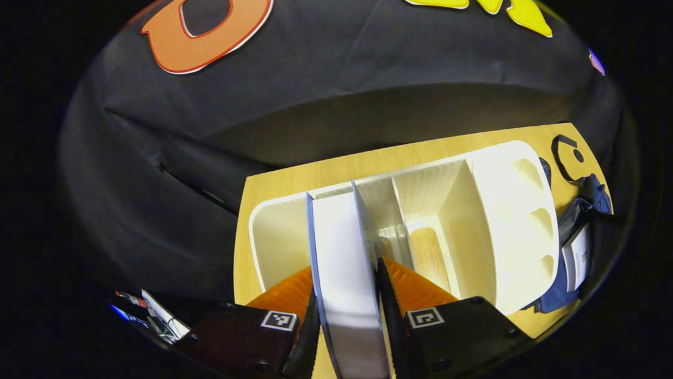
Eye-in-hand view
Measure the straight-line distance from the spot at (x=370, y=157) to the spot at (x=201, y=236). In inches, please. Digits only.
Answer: 24.6
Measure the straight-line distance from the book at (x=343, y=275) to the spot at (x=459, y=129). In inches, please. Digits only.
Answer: 16.9
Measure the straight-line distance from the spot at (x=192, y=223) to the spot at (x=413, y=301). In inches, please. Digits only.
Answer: 26.7
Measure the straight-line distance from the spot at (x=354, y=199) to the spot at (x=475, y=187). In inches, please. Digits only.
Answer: 5.5
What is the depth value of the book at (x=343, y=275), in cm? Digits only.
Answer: 10.9
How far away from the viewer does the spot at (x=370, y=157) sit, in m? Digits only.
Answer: 0.427
